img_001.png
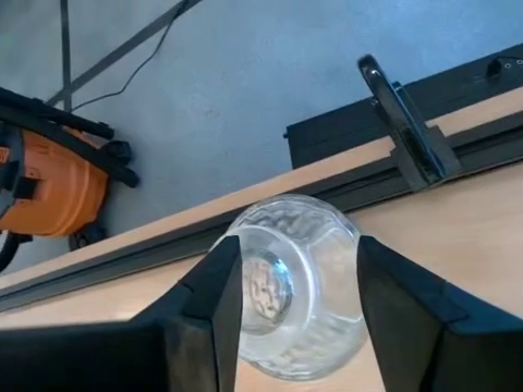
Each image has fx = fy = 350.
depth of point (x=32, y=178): 1.3 metres.
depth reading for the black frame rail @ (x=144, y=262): 0.3 metres.
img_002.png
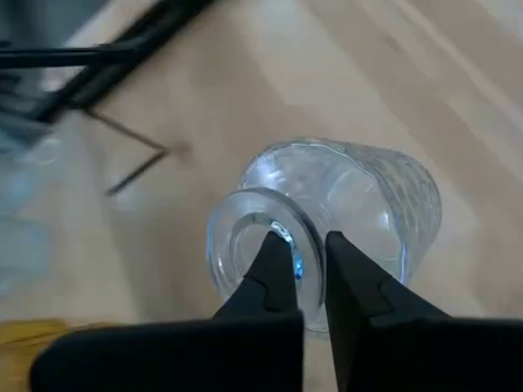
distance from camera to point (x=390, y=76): 0.4 metres.
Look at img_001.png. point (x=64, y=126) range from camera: 1.5 metres.
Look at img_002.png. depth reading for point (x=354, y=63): 0.4 metres.
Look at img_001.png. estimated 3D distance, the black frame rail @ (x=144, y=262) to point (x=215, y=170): 1.0 metres.
